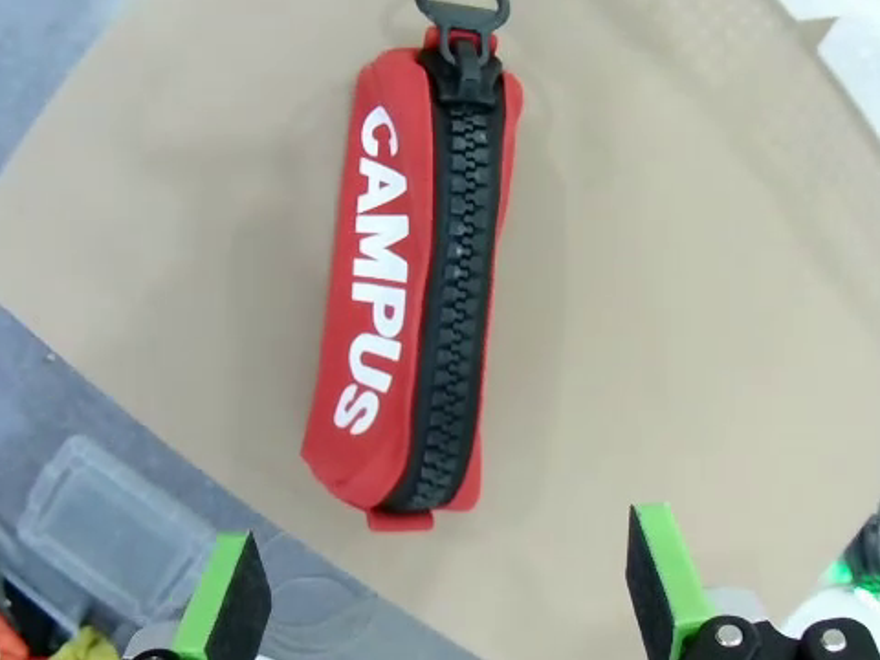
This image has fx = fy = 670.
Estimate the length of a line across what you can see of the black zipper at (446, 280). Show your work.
Physical size ≈ 17.4 cm
Opposite edges: (427, 507), (465, 65)
Apparent size = √((465 - 427)² + (507 - 65)²) = 444 px
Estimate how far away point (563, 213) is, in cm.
33.9
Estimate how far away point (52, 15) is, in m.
1.079
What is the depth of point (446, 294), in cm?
23.7
